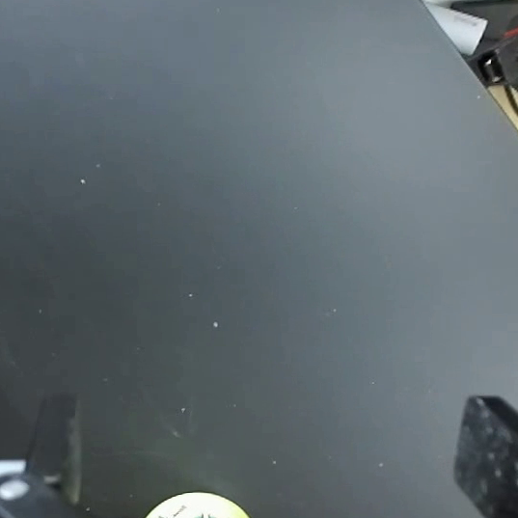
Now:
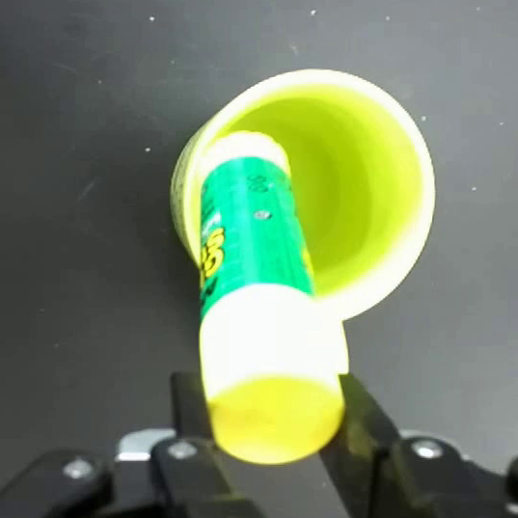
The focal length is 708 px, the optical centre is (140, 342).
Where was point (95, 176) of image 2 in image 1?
out of view
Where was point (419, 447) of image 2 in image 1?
on the gripper
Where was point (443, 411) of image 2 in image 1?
out of view
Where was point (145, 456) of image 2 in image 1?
on the gripper
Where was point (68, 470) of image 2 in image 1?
on the gripper
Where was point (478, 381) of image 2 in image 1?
out of view
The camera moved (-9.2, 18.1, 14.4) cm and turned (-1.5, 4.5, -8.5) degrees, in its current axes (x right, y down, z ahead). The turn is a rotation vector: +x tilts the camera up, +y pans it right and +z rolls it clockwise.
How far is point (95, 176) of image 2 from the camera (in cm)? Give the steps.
In image 1: out of view, so can't triangulate
Depth ~ 33.3 cm
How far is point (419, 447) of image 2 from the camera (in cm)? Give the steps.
In image 1: it moves with the camera, so can't triangulate
Depth ~ 12.9 cm
